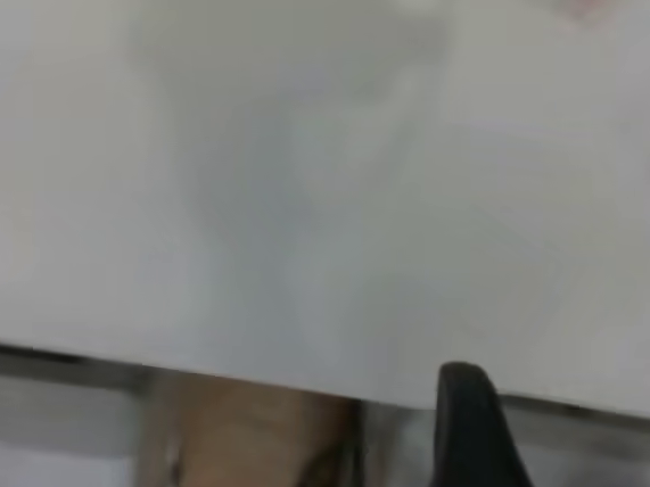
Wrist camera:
Estimate, in the real 3D scene, the distance from the spot at 49,11 to the spot at 266,313.

Roughly 20.8 centimeters in a straight line.

What depth does the camera see the spot at 536,328 at?

Approximately 44.3 centimeters.

In the actual world, the spot at 536,328 is how far from the spot at 294,48?

Looks like 22.9 centimeters.

depth from camera for the spot at 272,291

I'd estimate 43.4 centimeters.

How far does the camera sit from the spot at 49,11?

Looks like 36.8 centimeters.

